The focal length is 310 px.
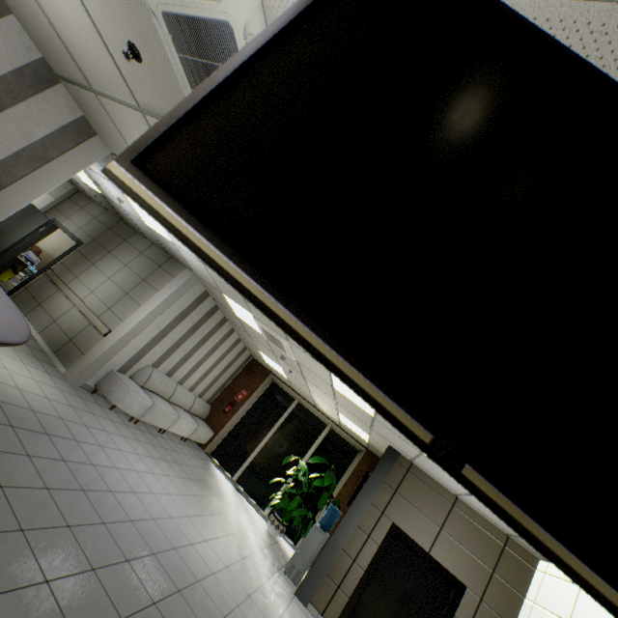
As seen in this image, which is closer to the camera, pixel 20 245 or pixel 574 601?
pixel 574 601

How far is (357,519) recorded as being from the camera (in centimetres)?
625

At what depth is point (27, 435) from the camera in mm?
3707

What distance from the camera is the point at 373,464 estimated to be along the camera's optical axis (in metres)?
9.13

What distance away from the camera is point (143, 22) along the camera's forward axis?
2.12 meters

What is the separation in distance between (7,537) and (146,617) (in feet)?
4.55

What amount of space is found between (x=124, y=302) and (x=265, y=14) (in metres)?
6.97

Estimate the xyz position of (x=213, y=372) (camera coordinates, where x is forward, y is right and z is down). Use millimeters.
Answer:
(9953, -3064, 2037)

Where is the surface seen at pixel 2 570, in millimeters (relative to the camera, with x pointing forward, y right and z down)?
(2191, -2174, 1852)

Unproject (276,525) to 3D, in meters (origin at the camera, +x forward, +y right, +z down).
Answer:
(7.77, -0.81, 5.45)

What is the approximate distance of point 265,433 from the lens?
1016 cm

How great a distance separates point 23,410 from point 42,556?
2.33 metres

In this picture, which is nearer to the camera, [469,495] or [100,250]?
[469,495]

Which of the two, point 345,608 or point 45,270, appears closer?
point 345,608

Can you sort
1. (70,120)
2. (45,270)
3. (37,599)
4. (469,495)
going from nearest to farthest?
(37,599) → (70,120) → (469,495) → (45,270)

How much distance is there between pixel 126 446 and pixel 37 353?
266 cm

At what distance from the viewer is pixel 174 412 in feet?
26.0

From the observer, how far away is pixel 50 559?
8.36 feet

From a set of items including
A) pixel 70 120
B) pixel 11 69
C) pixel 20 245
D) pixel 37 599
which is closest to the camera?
pixel 37 599

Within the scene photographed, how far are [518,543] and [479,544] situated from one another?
2.26ft

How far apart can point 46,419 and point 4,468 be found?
153cm

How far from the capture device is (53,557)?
2584mm

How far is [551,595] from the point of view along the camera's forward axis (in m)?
4.86
